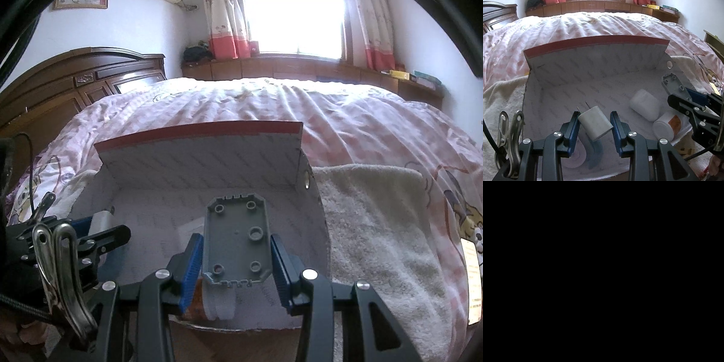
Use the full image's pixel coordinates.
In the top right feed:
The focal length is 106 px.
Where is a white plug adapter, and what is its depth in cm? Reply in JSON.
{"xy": [595, 123], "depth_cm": 9.6}
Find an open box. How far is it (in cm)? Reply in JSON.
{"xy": [596, 61], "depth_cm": 17.9}
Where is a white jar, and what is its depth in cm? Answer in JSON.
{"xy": [644, 106], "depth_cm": 14.9}
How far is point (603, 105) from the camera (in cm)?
17.4
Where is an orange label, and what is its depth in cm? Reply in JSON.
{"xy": [675, 124], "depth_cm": 10.8}
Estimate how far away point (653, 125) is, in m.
0.135
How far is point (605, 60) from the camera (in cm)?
18.3
